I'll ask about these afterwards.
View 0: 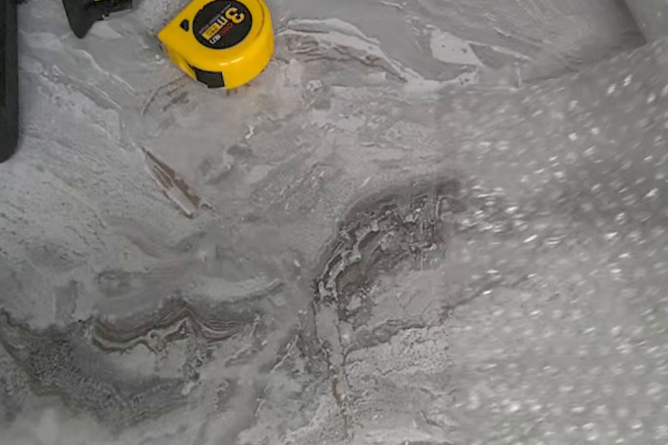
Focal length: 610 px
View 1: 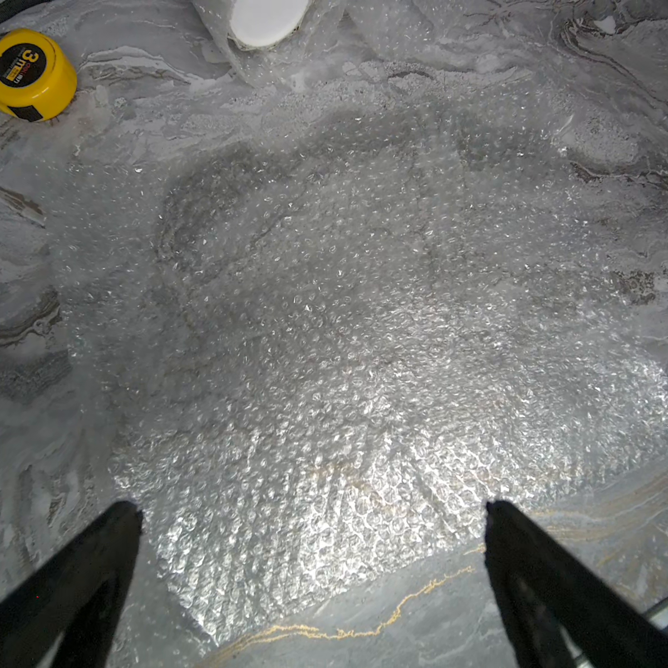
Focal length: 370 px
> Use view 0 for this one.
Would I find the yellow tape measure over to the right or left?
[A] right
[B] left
[B] left
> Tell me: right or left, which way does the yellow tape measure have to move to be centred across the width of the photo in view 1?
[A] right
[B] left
[A] right
